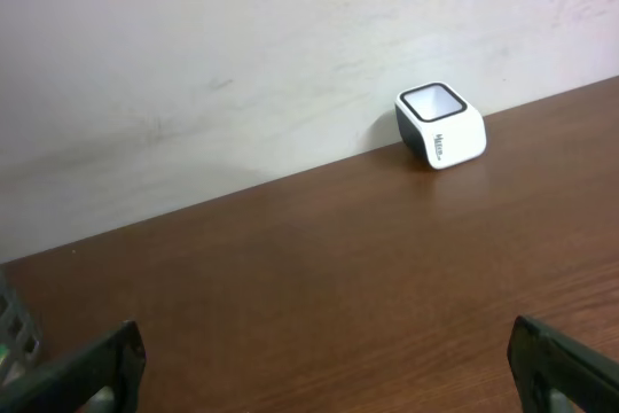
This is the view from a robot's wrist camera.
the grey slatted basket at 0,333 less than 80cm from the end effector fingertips Yes.
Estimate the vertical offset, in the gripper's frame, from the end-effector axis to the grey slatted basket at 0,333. 13.4cm down.
